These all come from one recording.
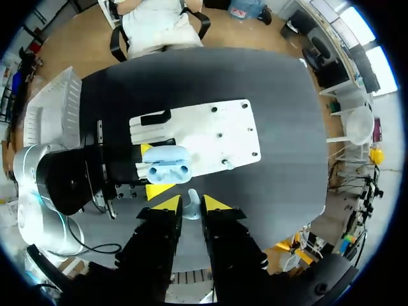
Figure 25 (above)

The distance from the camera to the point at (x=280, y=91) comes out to 33.1 cm.
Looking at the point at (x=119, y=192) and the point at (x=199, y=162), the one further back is the point at (x=199, y=162).
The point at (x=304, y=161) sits 33.8 cm from the camera.
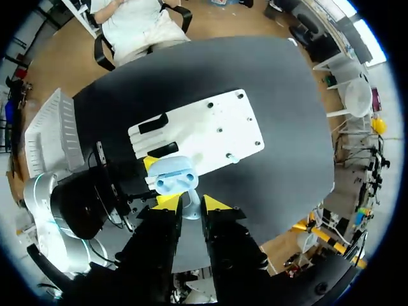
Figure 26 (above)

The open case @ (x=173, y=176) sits 13.8 cm from the camera.
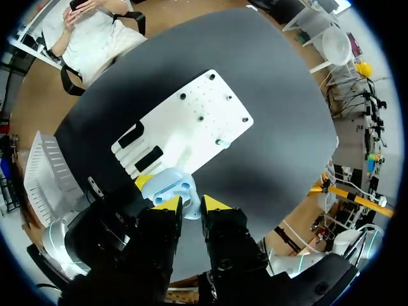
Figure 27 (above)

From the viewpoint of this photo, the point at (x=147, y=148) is 27.1 cm away.
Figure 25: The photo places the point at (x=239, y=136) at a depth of 30.8 cm.
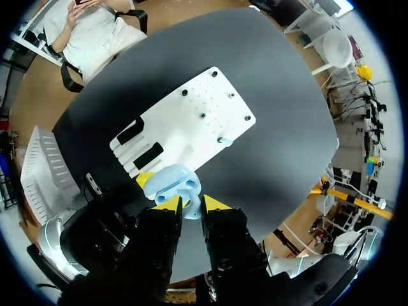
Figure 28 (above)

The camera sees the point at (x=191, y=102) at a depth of 26.6 cm.
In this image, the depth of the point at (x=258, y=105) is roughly 28.9 cm.
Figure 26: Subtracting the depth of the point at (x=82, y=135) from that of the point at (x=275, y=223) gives 5.0 cm.
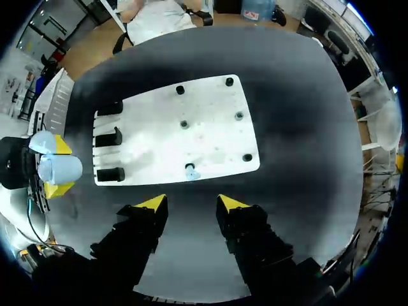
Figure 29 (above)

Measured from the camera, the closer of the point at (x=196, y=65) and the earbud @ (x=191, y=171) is the earbud @ (x=191, y=171).
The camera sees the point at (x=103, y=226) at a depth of 20.3 cm.
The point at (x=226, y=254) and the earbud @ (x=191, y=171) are 16.0 cm apart.
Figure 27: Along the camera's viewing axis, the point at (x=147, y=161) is 25.0 cm out.
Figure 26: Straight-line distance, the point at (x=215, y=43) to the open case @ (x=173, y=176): 37.3 cm.
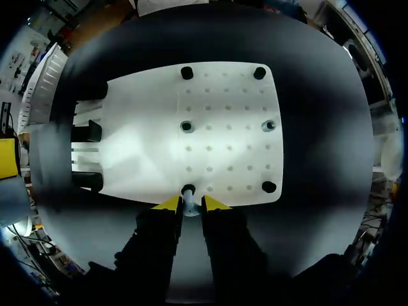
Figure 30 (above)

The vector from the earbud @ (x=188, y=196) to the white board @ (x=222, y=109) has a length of 8.8 cm.
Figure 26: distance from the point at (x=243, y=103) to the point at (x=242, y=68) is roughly 10.7 cm
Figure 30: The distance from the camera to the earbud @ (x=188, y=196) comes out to 10.3 cm.
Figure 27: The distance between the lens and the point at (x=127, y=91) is 26.5 cm.
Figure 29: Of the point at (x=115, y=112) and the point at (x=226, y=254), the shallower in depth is the point at (x=226, y=254).
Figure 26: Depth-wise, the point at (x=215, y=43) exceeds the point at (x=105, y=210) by 16.6 cm.
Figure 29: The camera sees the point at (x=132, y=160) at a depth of 20.3 cm.
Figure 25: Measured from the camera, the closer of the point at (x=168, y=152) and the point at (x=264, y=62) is the point at (x=168, y=152).
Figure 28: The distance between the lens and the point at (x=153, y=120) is 26.0 cm.
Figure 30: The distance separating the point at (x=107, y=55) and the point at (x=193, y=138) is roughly 22.6 cm.
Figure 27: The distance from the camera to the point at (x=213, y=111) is 28.0 cm.
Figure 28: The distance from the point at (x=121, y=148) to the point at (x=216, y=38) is 36.3 cm.
